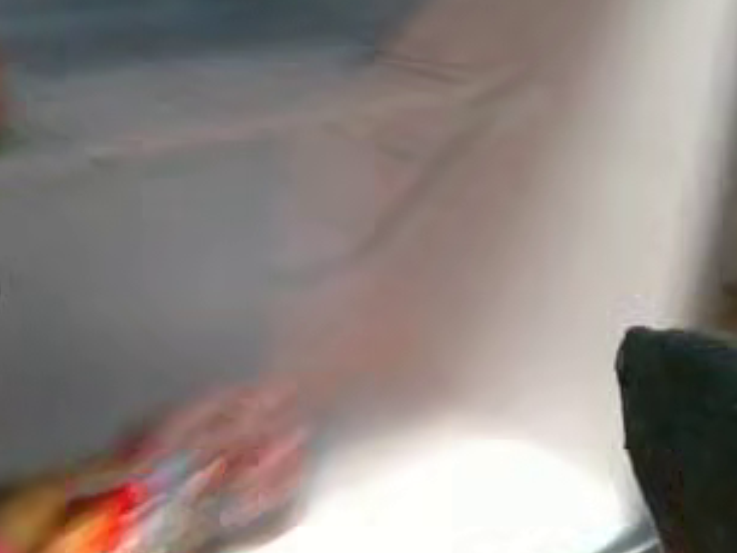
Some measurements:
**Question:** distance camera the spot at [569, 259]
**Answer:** 48.5 cm.

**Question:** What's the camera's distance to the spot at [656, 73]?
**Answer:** 43.7 cm or so.

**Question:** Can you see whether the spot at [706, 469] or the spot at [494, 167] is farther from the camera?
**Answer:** Probably the spot at [494, 167].

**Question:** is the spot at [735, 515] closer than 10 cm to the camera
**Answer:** Yes

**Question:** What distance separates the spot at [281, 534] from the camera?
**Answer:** Around 47.3 cm.

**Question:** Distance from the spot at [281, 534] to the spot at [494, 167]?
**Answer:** Approximately 21.0 cm.

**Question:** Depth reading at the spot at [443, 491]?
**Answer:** It's roughly 52.1 cm from the lens.

